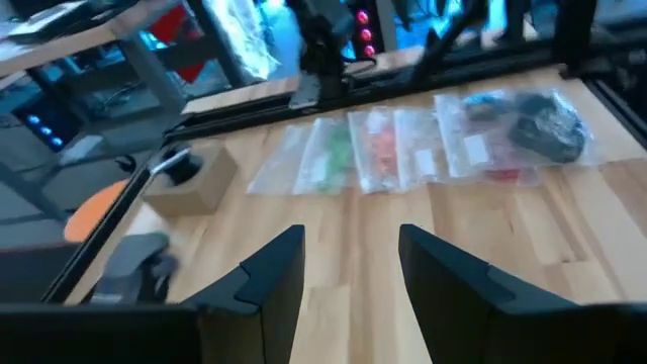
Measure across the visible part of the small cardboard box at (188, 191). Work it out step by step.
Actual size ≈ 13.7 cm
Opposite edges: (161, 214), (230, 156)
Apparent size = √((230 - 161)² + (214 - 156)²) = 90 px
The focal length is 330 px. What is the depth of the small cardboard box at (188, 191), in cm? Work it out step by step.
Depth = focal length · actual size / apparent size = 330 · 13.7 / 90 = 50.2 cm
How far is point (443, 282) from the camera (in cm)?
7.6
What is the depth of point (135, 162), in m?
2.493
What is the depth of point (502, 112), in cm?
43.3
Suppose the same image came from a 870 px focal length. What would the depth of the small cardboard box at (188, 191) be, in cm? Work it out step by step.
Depth = focal length · actual size / apparent size = 870 · 13.7 / 90 = 132.4 cm
